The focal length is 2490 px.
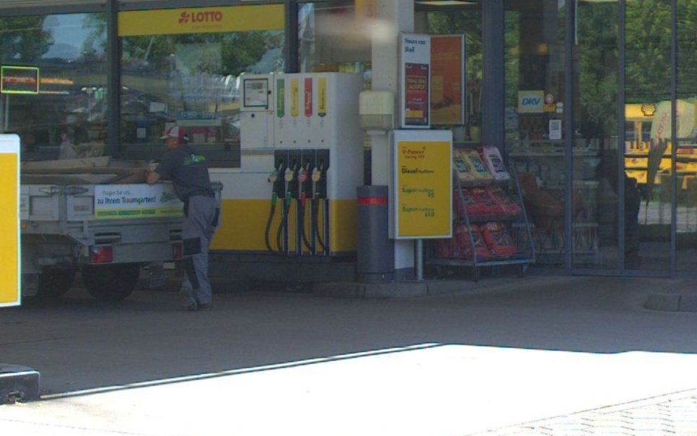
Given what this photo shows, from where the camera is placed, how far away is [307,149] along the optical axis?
23643mm

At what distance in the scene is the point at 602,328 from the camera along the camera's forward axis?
1902cm

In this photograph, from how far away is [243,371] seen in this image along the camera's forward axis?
53.2 ft

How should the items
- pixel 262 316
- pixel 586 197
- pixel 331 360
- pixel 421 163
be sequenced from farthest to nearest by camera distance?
1. pixel 586 197
2. pixel 421 163
3. pixel 262 316
4. pixel 331 360

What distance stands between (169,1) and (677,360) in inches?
444

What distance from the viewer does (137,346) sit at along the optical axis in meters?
17.7

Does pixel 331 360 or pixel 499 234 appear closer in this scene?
pixel 331 360

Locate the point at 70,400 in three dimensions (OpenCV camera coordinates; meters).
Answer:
(-1.61, 1.04, 14.42)

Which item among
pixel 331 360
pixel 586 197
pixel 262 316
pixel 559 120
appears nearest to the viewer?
pixel 331 360

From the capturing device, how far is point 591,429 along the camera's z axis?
12888 millimetres

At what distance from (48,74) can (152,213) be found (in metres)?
8.77

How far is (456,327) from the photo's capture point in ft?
63.2

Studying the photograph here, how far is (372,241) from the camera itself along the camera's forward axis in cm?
2354

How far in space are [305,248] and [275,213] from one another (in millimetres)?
497

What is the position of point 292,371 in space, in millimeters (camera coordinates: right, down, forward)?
(-361, 986, 16084)

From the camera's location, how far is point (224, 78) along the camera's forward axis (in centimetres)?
2624

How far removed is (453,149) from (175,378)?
784 centimetres

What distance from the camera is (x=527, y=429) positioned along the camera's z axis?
13.2 metres

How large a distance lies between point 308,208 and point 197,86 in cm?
863

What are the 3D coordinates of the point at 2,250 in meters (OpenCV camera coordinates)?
(-1.99, 0.19, 14.41)

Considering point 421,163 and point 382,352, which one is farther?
point 421,163

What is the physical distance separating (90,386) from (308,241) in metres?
8.59
